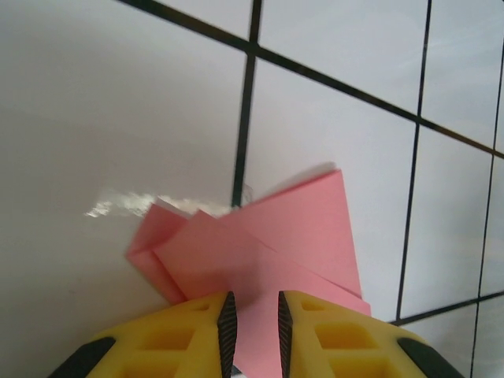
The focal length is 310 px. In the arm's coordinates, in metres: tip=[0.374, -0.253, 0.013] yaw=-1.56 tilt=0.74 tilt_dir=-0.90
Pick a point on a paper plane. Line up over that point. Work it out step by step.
Paper plane: pixel (268, 237)
Where the gripper would land: (244, 298)
Gap right in the picture ≈ 0.009 m
Gap up in the picture ≈ 0.019 m
Picture right, in the arm's axes = (cos(yaw), sin(yaw)) = (cos(-1.56), sin(-1.56)) = (0.011, -1.000)
Picture up, in the arm's axes = (-sin(yaw), cos(yaw)) = (1.000, 0.011)
Move = gap right × picture right + gap up × picture up = 0.009 × (0.011, -1.000) + 0.019 × (1.000, 0.011) = (0.019, -0.009) m
Target = tip + move = (0.374, -0.253) + (0.019, -0.009) = (0.393, -0.262) m
Length of the move = √(0.019² + (-0.009)²) = 0.021 m
Lined up already (within 0.02 m)? 0.021 ≥ 0.02, so no
